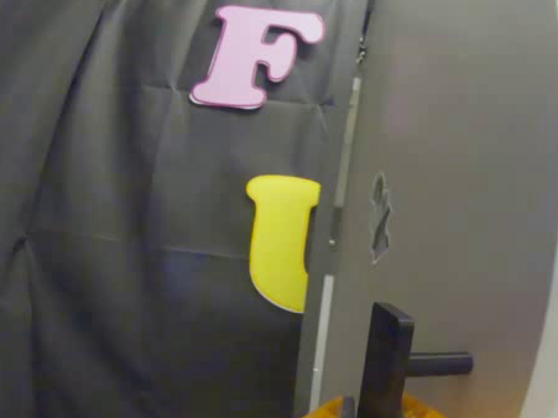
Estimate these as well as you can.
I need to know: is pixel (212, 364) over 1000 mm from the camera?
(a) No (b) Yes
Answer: (a) No
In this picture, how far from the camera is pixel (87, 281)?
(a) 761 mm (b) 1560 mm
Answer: (a) 761 mm
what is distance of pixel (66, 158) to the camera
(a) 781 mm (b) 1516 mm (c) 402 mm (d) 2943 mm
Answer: (a) 781 mm
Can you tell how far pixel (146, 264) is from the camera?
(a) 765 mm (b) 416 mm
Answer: (a) 765 mm
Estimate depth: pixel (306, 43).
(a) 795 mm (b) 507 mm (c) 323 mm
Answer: (a) 795 mm
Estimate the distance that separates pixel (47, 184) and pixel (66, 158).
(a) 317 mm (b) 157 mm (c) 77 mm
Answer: (c) 77 mm
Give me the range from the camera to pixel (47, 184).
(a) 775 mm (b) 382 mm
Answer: (a) 775 mm
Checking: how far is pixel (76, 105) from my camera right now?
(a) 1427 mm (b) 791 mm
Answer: (b) 791 mm
